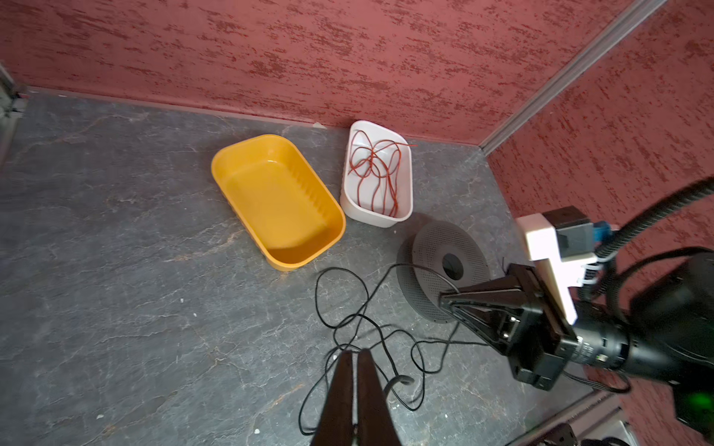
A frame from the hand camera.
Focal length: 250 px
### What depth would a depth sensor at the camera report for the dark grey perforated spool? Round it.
~56 cm

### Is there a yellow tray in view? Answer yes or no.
yes

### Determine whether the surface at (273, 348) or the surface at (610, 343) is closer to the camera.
the surface at (610, 343)

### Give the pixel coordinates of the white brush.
not in this picture

